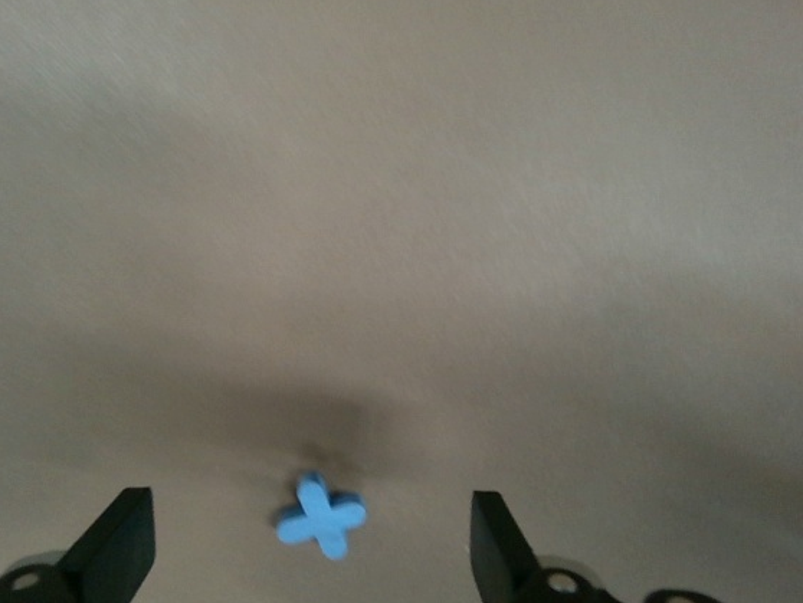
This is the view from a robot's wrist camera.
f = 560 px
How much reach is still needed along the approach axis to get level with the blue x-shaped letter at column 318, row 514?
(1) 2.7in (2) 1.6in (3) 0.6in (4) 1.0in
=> 3
